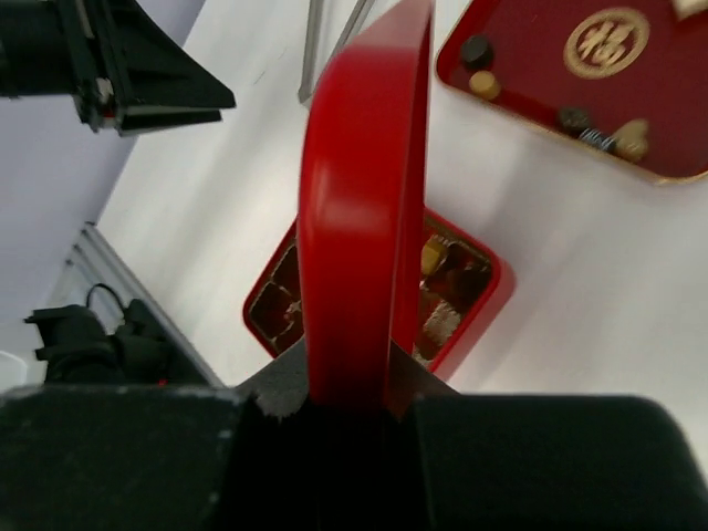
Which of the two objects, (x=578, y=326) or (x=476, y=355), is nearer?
(x=578, y=326)

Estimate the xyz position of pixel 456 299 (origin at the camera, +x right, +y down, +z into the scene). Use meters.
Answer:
(0.075, 0.025, 0.322)

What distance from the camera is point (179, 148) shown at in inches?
23.90

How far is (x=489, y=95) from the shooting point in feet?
1.213

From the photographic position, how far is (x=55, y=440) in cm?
3.2

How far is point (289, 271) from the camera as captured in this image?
0.405 m

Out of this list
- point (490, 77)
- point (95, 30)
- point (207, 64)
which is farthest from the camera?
point (207, 64)

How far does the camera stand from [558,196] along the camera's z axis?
33.6 cm

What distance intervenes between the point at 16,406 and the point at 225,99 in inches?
12.49

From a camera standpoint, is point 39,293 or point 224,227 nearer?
point 224,227

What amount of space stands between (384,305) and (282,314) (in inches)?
13.64

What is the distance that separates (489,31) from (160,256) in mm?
480

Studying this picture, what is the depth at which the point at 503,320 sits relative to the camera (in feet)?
1.121

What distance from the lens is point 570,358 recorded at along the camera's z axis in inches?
12.32

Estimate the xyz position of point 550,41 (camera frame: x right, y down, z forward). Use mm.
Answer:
(162, -186, 357)

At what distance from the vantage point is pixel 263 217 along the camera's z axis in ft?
1.635

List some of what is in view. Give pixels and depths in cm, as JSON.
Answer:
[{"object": "flat red lid", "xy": [360, 188], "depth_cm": 5.5}, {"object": "square red box", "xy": [495, 297], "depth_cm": 31.1}]

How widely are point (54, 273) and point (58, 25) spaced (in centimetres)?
59.3
